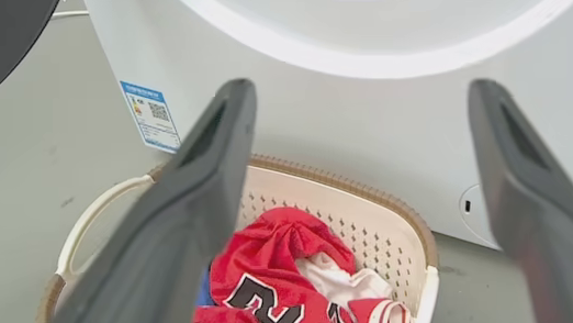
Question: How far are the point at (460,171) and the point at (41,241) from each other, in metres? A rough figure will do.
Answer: 0.53

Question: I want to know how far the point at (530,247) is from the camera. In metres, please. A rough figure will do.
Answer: 0.08

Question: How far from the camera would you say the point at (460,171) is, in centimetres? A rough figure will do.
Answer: 53

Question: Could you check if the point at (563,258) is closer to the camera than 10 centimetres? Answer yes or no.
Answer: yes

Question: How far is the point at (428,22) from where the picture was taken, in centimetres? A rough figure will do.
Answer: 44

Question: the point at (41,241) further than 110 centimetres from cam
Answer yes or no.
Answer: no

